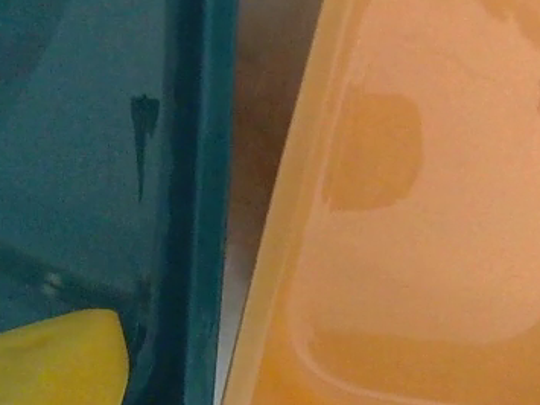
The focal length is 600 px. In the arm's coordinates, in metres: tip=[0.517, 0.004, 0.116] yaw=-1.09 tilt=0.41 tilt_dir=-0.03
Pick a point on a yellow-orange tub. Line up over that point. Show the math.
Yellow-orange tub: at (489, 128)
Where the gripper would land: (298, 201)
Error right in the picture ≈ 0.060 m
Error up in the picture ≈ 0.020 m
Picture right, in the arm's axes = (cos(yaw), sin(yaw)) = (cos(-1.09), sin(-1.09)) = (0.462, -0.887)
Picture up, in the arm's axes = (-sin(yaw), cos(yaw)) = (0.887, 0.462)
Move = error right × picture right + error up × picture up = 0.060 × (0.462, -0.887) + 0.020 × (0.887, 0.462) = (0.045, -0.044) m
Goal = tip + move = (0.517, 0.004) + (0.045, -0.044) = (0.562, -0.040) m
Distance to move = √(0.045² + (-0.044)²) = 0.063 m
Lined up to begin with (within 0.02 m)? 0.063 ≥ 0.02, so no
